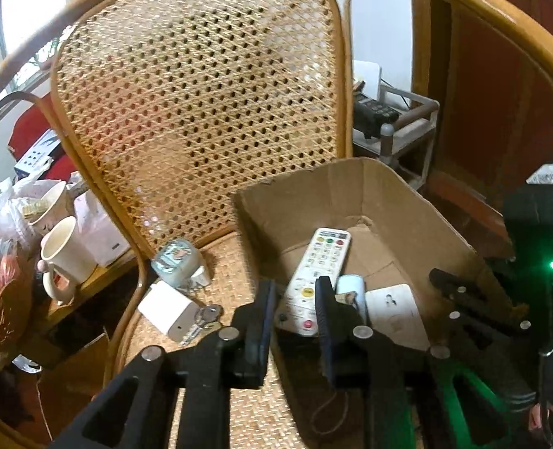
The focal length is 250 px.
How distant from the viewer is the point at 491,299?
0.414ft

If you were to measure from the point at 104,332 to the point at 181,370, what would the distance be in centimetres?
53.1

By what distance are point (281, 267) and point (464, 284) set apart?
20.3 centimetres

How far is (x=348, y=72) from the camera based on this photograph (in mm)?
274

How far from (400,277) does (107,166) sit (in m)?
0.37

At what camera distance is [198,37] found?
226mm

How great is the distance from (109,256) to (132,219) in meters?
0.12

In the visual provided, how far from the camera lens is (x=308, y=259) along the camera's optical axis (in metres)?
0.27

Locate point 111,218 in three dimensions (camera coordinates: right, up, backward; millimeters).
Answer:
(-217, 7, -283)

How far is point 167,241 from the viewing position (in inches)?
12.99

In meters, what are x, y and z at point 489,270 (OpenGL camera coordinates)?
(0.150, -0.035, -0.132)

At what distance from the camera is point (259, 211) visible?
10.76 inches

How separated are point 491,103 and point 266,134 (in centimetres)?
89.3

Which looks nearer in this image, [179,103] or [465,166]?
[179,103]

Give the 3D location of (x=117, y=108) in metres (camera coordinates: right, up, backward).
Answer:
(-0.189, 0.133, -0.234)

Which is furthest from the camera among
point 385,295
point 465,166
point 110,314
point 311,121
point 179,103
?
point 465,166

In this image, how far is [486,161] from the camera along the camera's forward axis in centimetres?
74.1

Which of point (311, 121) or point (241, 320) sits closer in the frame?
point (241, 320)

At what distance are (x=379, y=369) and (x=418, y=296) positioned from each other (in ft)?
0.67

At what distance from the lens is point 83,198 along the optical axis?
370 mm

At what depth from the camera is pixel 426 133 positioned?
66.0cm

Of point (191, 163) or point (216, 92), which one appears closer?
point (216, 92)

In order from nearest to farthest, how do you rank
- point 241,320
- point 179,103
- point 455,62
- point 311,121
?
point 241,320 < point 179,103 < point 311,121 < point 455,62
